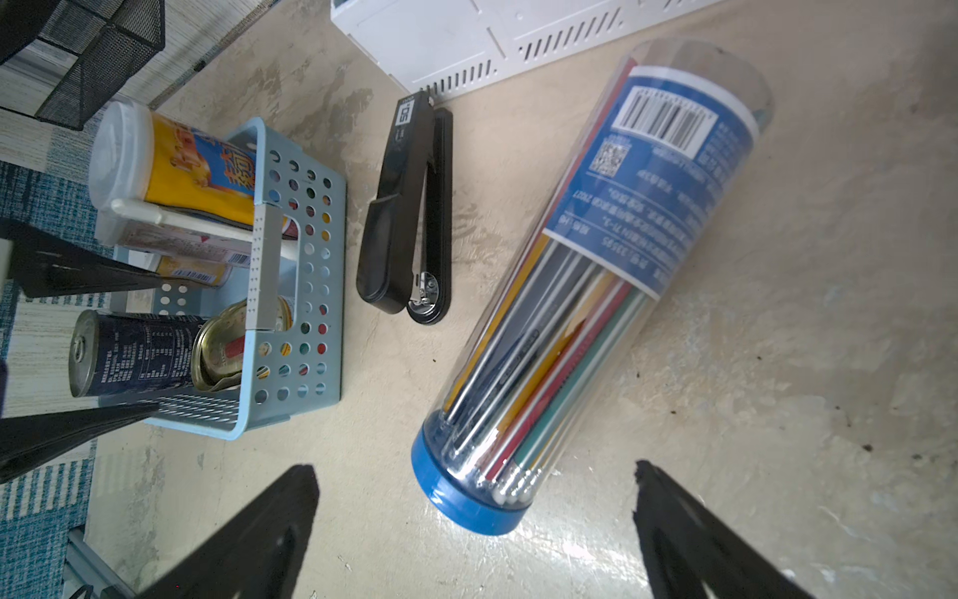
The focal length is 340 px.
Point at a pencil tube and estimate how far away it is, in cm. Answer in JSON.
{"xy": [680, 117], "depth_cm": 12.4}
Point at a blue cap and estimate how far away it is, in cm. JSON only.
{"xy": [484, 518], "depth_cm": 15.1}
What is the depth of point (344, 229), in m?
0.307
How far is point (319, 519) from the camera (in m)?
0.286
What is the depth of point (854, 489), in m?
0.135
